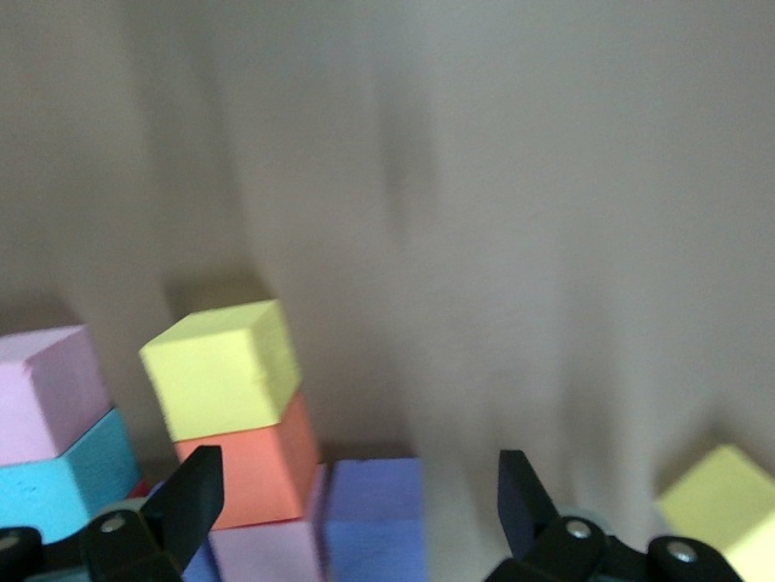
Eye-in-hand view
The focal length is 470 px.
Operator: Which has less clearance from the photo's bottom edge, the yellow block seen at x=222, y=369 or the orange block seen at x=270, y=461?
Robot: the orange block
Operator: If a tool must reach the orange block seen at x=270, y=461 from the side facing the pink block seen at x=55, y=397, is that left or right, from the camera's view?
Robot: left
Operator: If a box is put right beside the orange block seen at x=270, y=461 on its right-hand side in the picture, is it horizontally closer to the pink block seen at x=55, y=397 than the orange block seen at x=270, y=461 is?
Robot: no
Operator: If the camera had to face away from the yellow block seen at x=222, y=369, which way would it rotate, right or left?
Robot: right
